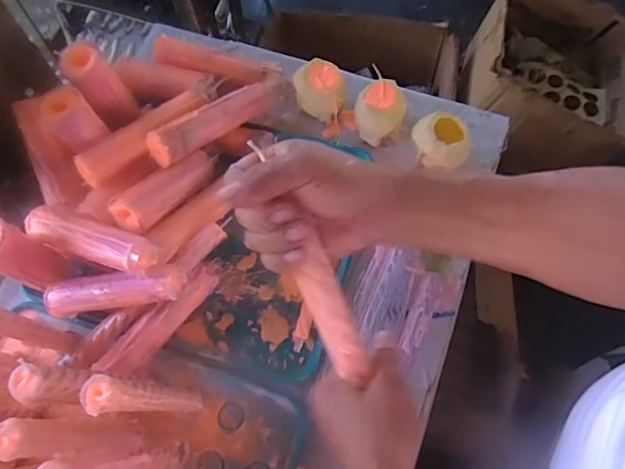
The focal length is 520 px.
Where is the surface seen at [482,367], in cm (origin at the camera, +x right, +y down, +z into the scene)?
(42.6, 33.4, 129.1)

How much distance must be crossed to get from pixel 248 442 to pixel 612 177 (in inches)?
20.17

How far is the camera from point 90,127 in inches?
26.22

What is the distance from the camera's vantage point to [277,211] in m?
0.357

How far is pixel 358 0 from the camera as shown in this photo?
6.163 ft

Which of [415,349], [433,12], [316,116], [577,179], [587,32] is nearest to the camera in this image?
[577,179]

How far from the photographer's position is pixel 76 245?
24.47 inches

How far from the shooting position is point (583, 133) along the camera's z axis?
97.9cm

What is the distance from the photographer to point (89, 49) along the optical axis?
66.7 cm

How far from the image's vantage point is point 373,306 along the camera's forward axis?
0.663m

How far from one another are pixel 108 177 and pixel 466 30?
4.703 ft

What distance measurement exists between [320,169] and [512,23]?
1042mm

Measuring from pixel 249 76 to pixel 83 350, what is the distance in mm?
467

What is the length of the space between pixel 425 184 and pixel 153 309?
42.9cm

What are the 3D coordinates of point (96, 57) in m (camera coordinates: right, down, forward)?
(-0.282, -0.231, 0.674)

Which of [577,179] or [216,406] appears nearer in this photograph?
[577,179]

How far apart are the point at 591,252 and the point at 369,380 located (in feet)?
0.616

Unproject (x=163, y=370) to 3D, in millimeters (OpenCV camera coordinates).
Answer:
(-198, 182, 687)

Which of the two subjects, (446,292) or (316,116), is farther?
(316,116)

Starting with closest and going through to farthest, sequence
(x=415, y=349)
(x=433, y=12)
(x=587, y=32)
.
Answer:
(x=415, y=349) < (x=587, y=32) < (x=433, y=12)

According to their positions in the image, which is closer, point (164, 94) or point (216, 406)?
point (216, 406)

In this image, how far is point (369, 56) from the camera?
123.3 cm

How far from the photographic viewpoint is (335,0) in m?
1.874
